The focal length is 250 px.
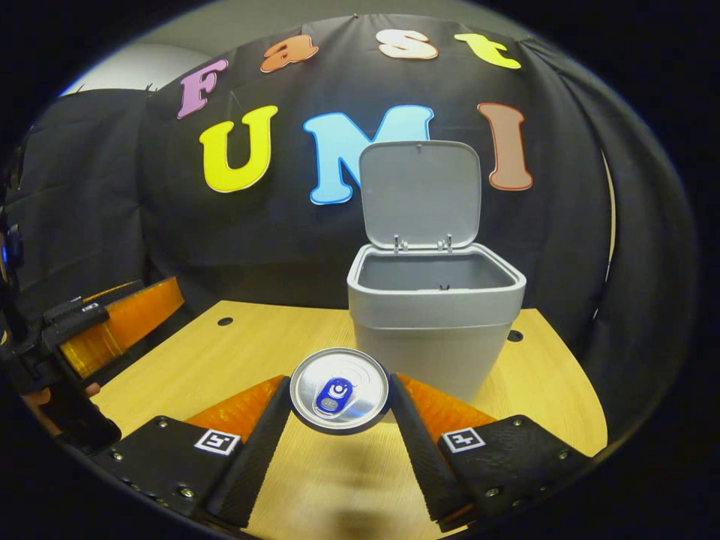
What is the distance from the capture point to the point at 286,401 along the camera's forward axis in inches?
4.49

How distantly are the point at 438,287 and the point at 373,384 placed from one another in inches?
12.59

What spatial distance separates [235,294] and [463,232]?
758mm

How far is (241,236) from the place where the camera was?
674 millimetres

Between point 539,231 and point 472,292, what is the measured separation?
58.0 centimetres

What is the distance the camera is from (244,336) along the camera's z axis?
0.57 metres

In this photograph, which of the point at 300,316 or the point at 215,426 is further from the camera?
the point at 300,316

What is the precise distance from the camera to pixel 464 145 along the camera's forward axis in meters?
0.29

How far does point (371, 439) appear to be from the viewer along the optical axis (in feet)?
0.90

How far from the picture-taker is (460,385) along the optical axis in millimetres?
263

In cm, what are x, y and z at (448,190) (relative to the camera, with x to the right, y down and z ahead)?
(14.2, -14.2, 33.7)

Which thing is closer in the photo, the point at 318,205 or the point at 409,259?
the point at 409,259

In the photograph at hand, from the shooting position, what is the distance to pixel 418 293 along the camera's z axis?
0.22 m

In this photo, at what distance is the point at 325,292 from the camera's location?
713 mm

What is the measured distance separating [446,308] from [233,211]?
683 millimetres

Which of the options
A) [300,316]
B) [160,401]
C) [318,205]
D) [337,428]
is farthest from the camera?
[300,316]

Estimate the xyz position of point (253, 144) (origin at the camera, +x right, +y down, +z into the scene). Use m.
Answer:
(-0.293, -0.415, 0.543)

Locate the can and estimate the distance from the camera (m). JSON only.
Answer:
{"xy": [339, 389], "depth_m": 0.117}

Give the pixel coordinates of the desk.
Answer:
[553, 391]

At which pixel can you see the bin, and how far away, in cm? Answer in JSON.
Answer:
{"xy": [436, 319], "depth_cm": 22.7}
